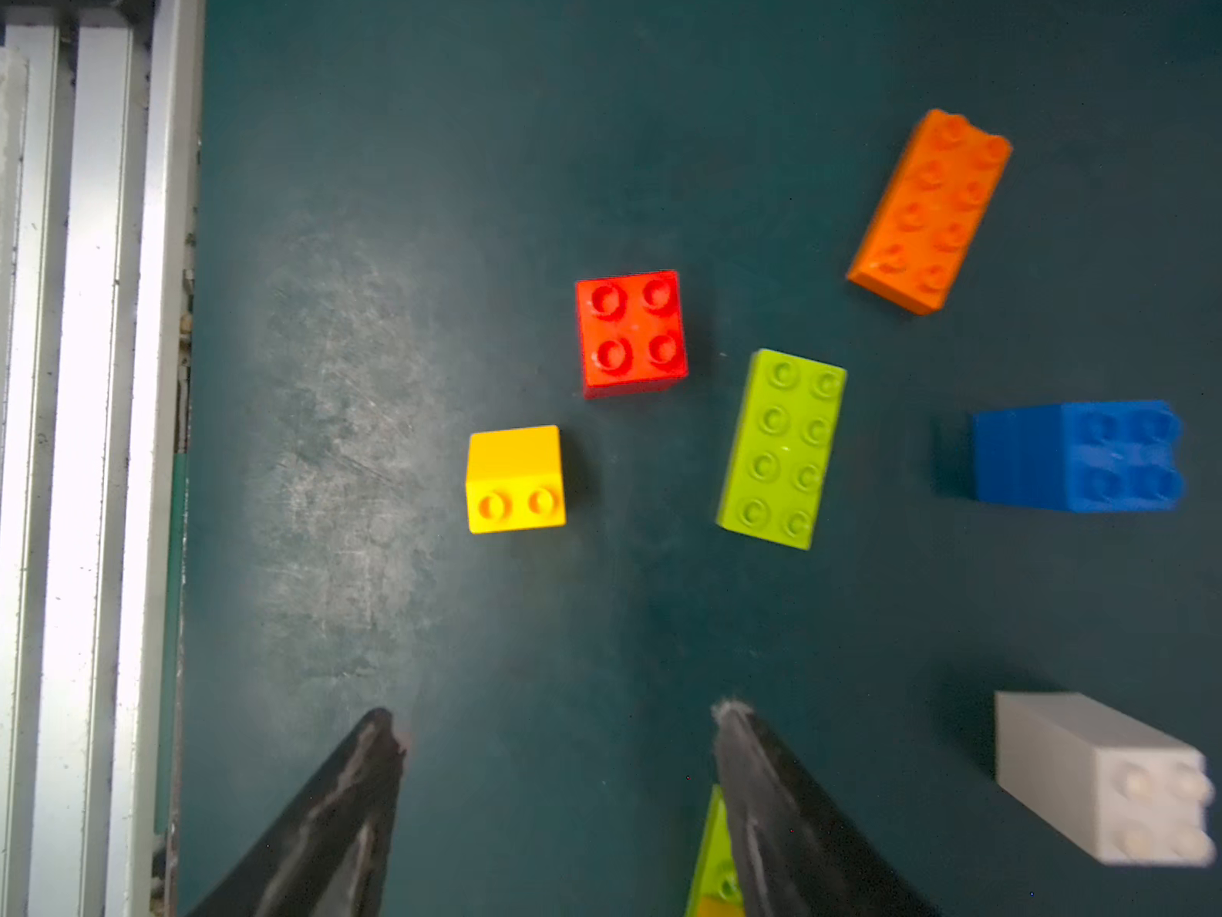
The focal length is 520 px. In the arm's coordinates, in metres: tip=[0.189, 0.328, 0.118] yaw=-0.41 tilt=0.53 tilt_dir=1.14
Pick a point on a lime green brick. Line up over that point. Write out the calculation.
Lime green brick: pixel (794, 388)
Where the gripper would land: (550, 611)
Error right in the picture ≈ 0.089 m
Error up in the picture ≈ 0.079 m
Picture right, in the arm's axes = (cos(yaw), sin(yaw)) = (cos(-0.41), sin(-0.41)) = (0.917, -0.399)
Picture up, in the arm's axes = (-sin(yaw), cos(yaw)) = (0.399, 0.917)
Move = error right * picture right + error up * picture up = 0.089 * (0.917, -0.399) + 0.079 * (0.399, 0.917) = (0.113, 0.037) m
Goal = tip + move = (0.189, 0.328) + (0.113, 0.037) = (0.302, 0.365) m
Distance to move = sqrt(0.113^2 + 0.037^2) = 0.119 m
Lined up before moving (within 0.02 m)? 0.119 >= 0.02, so no
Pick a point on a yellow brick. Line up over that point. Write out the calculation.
Yellow brick: pixel (516, 490)
Where the gripper would land: (550, 611)
Error right in the picture ≈ -0.012 m
Error up in the picture ≈ 0.044 m
Picture right, in the arm's axes = (cos(yaw), sin(yaw)) = (cos(-0.41), sin(-0.41)) = (0.917, -0.399)
Picture up, in the arm's axes = (-sin(yaw), cos(yaw)) = (0.399, 0.917)
Move = error right * picture right + error up * picture up = -0.012 * (0.917, -0.399) + 0.044 * (0.399, 0.917) = (0.007, 0.045) m
Goal = tip + move = (0.189, 0.328) + (0.007, 0.045) = (0.196, 0.373) m
Distance to move = sqrt(0.007^2 + 0.045^2) = 0.046 m
Lined up before moving (within 0.02 m)? 0.046 >= 0.02, so no
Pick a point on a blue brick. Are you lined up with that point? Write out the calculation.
Blue brick: pixel (1072, 456)
Where the gripper would land: (550, 611)
Error right in the picture ≈ 0.160 m
Error up in the picture ≈ 0.054 m
Picture right, in the arm's axes = (cos(yaw), sin(yaw)) = (cos(-0.41), sin(-0.41)) = (0.917, -0.399)
Picture up, in the arm's axes = (-sin(yaw), cos(yaw)) = (0.399, 0.917)
Move = error right * picture right + error up * picture up = 0.160 * (0.917, -0.399) + 0.054 * (0.399, 0.917) = (0.168, -0.014) m
Goal = tip + move = (0.189, 0.328) + (0.168, -0.014) = (0.357, 0.314) m
Distance to move = sqrt(0.168^2 + (-0.014)^2) = 0.169 m
Lined up (within 0.02 m)? 0.169 >= 0.02, so no
